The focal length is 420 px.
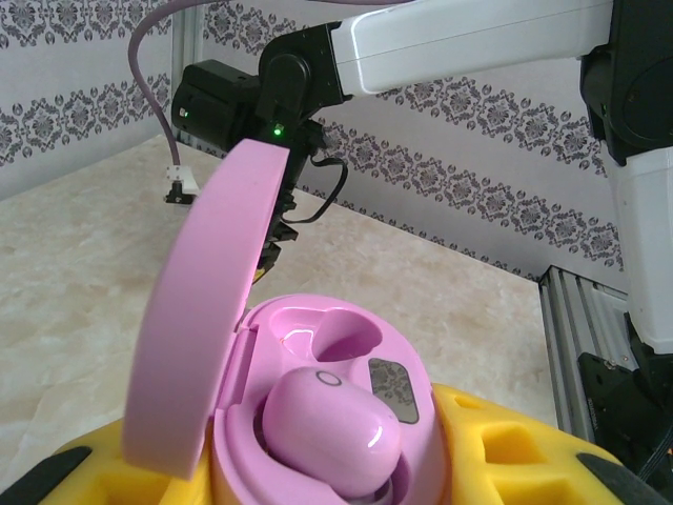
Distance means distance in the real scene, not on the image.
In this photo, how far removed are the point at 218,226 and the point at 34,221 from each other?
21.95 inches

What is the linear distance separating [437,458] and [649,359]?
0.41 meters

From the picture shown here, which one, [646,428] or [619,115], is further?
[646,428]

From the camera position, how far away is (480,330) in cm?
53.2

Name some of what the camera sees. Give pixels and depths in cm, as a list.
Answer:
- open pink charging case (426, 447): 7.0 cm

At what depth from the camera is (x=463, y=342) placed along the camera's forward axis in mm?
507

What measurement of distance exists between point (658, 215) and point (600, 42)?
0.440 ft

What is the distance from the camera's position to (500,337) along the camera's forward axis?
1.744 feet

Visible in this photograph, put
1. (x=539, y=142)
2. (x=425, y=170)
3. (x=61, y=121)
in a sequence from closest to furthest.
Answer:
1. (x=61, y=121)
2. (x=539, y=142)
3. (x=425, y=170)

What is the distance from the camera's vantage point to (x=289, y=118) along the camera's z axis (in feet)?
1.10

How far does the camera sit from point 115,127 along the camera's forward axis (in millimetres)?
663

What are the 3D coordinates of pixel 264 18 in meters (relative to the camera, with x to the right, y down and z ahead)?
(-0.106, -0.388, 0.670)

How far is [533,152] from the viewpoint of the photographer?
634 mm

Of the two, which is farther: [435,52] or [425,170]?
[425,170]

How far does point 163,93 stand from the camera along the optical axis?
74.0 centimetres

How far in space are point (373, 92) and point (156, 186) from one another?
0.42 metres

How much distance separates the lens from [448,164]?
68.8 cm

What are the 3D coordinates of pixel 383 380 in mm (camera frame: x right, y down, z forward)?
(10, 24, 79)
